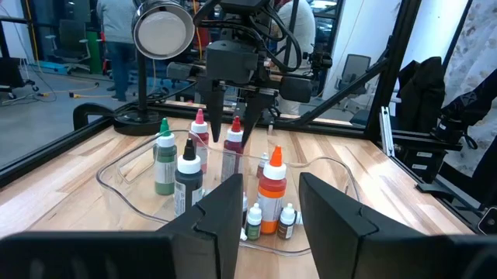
How much left-right adjustment before the fingers are lined up with the green bottle at column 165, row 148?
Answer: Left: 13.6 centimeters.
Could you estimate how far the green bottle at column 165, row 148 is from the camera?
Answer: 36.6 centimeters.
